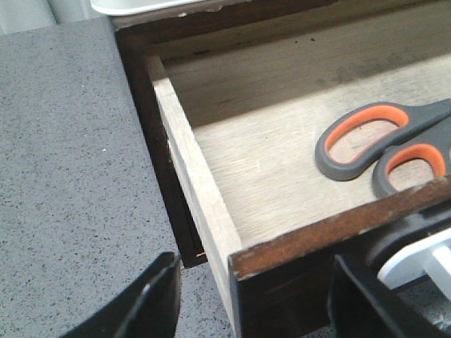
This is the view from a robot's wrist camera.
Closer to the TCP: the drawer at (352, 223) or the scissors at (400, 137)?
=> the drawer
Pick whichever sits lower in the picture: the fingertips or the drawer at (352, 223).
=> the fingertips
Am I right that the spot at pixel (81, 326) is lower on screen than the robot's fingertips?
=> yes
